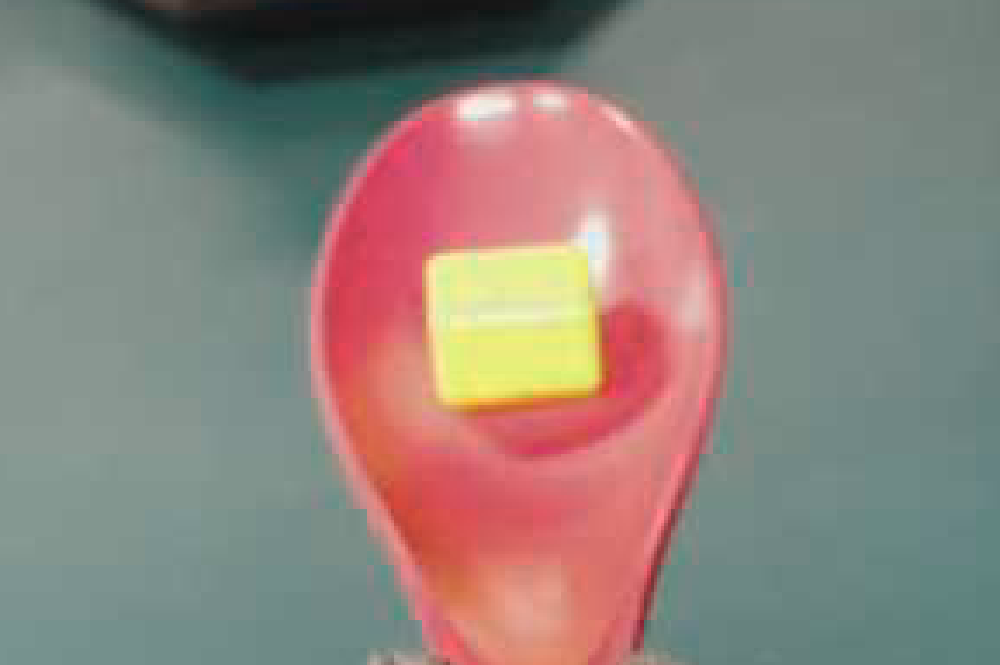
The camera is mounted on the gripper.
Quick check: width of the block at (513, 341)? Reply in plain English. About 1.5 centimetres, judging by the image.
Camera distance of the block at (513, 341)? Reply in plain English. Looks like 20.3 centimetres.
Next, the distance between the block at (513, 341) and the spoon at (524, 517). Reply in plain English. They're about 1.7 centimetres apart.
